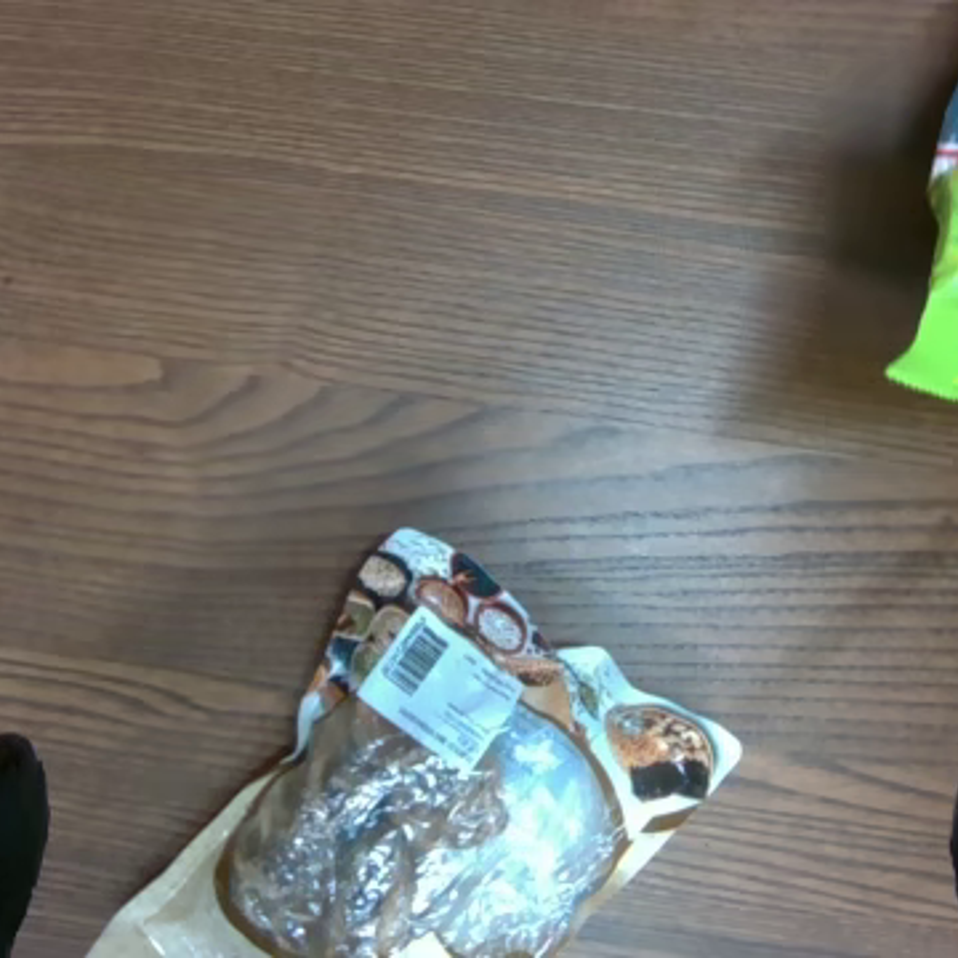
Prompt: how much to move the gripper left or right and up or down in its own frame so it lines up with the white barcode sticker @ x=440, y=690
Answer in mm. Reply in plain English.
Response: The sideways and vertical offset from the gripper's axis to the white barcode sticker @ x=440, y=690 is 18 millimetres left and 129 millimetres down.

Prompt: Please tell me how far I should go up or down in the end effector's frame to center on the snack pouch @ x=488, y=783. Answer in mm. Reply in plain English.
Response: The up/down offset of the snack pouch @ x=488, y=783 from the tool axis, in the tool frame, is 155 millimetres down.

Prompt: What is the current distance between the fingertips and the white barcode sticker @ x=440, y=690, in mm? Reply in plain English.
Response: Measured from the fingertips, the white barcode sticker @ x=440, y=690 is 215 millimetres away.

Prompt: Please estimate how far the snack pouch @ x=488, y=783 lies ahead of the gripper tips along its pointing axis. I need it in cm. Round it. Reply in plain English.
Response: Only counting the approach direction, the snack pouch @ x=488, y=783 is forward of the fingertip plane by 15 centimetres.

